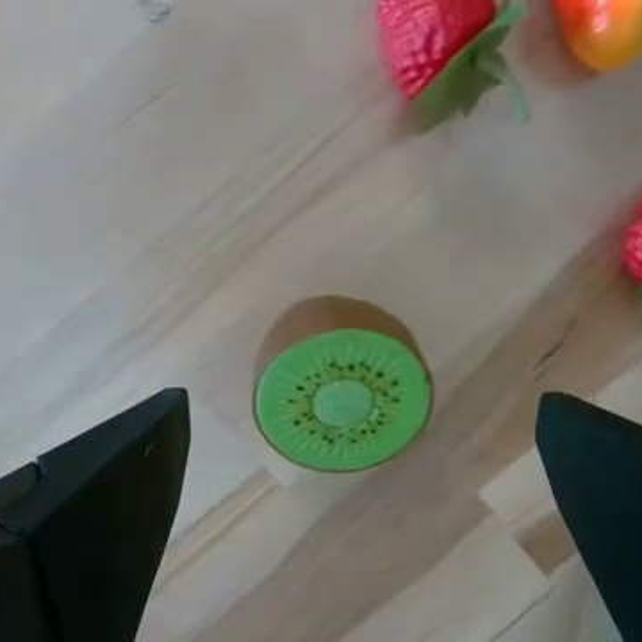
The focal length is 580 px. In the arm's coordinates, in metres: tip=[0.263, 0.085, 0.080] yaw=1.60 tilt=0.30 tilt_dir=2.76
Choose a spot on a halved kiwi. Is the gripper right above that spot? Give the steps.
Halved kiwi: at (343, 402)
Spot straight below the gripper: (329, 386)
Error right in the picture: about 0.005 m
Error up in the picture: about -0.004 m
Picture right, in the arm's axes = (cos(yaw), sin(yaw)) = (cos(1.60), sin(1.60)) = (-0.029, 1.000)
Picture up, in the arm's axes = (-sin(yaw), cos(yaw)) = (-1.000, -0.029)
Move = error right * picture right + error up * picture up = 0.005 * (-0.029, 1.000) + (-0.004) * (-1.000, -0.029) = (0.004, 0.005) m
New position = tip + move = (0.263, 0.085) + (0.004, 0.005) = (0.267, 0.090) m
Distance to move = sqrt(0.004^2 + 0.005^2) = 0.006 m
Lined up (within 0.02 m)? 0.006 < 0.02, so yes
